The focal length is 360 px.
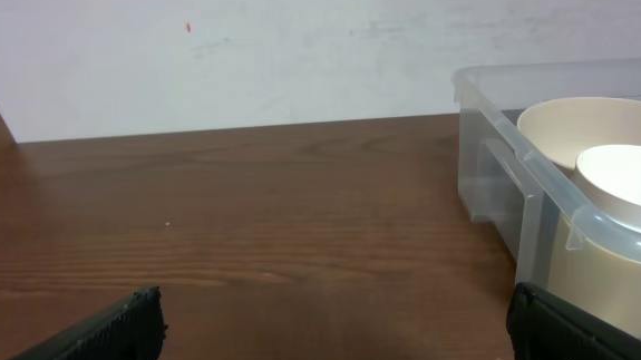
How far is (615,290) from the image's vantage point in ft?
0.58

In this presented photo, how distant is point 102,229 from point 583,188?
1.484 ft

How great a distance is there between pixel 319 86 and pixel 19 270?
0.44m

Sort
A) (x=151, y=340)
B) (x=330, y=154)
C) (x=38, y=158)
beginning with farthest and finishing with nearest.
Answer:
(x=38, y=158), (x=330, y=154), (x=151, y=340)

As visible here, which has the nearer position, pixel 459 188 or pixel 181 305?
pixel 181 305

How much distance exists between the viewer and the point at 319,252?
1.157 ft

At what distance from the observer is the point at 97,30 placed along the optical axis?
53.5 centimetres

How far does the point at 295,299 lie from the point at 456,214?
0.19 m

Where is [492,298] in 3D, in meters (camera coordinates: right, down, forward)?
(0.139, 0.096, 0.290)

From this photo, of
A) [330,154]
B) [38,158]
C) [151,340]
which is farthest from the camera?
[38,158]

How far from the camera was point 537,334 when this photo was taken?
2.72 inches

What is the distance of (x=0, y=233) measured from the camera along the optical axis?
419 millimetres

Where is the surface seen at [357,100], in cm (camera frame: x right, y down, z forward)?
(6.1, -13.0, 59.2)

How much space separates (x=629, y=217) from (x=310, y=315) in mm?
219

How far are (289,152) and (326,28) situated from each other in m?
0.19

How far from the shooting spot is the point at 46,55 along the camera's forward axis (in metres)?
0.56

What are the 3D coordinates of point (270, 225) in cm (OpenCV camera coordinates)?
(-5.4, 4.9, 39.4)

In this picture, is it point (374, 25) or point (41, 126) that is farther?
point (41, 126)

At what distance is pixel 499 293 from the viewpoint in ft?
0.96

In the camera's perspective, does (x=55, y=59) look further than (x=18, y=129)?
No

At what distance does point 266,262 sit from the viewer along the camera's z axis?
346 millimetres

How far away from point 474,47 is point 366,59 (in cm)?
16.6

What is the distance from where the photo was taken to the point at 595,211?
0.549ft
